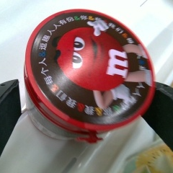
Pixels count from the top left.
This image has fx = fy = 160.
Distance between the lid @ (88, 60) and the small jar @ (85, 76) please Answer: roughly 0.8 cm
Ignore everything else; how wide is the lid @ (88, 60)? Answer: roughly 6.2 cm
